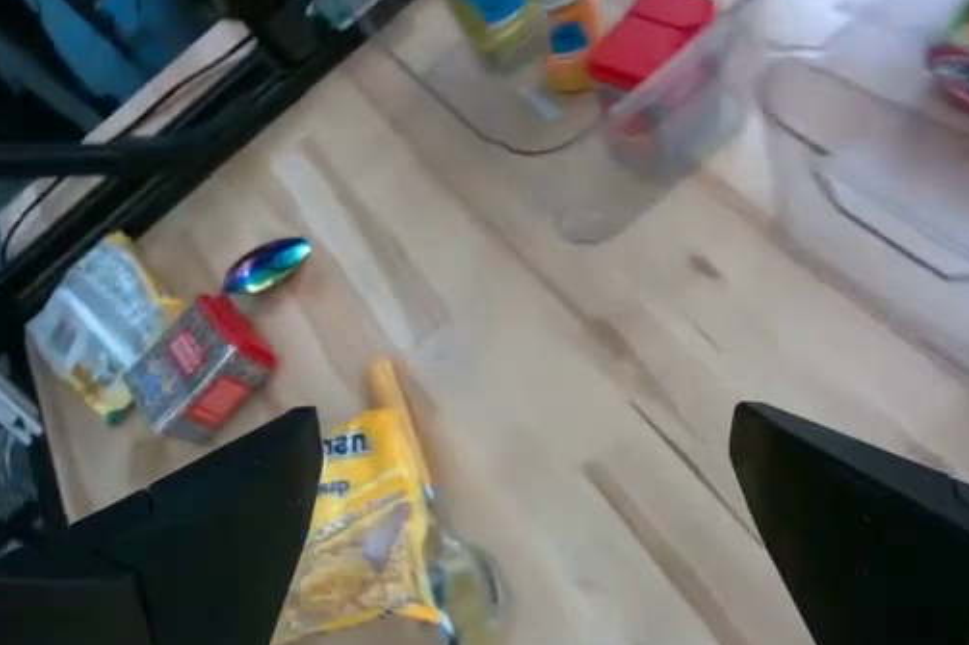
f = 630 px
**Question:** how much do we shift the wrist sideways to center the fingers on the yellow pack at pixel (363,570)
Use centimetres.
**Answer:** My estimate is 7.2 centimetres to the left.

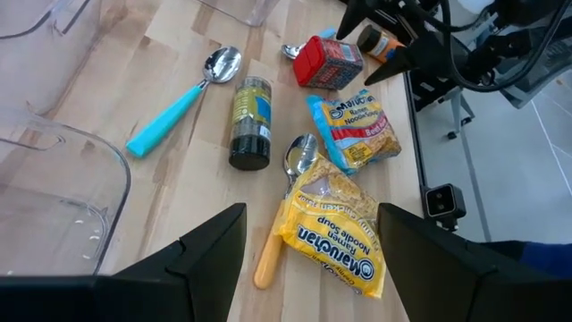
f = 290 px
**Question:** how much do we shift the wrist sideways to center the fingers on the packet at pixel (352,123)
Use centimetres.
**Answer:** My estimate is 7.7 centimetres to the right.

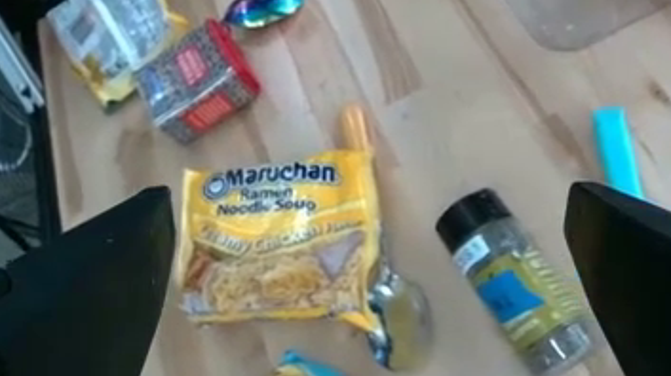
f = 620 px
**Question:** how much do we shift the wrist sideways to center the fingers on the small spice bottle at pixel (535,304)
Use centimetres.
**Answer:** My estimate is 9.9 centimetres to the right.

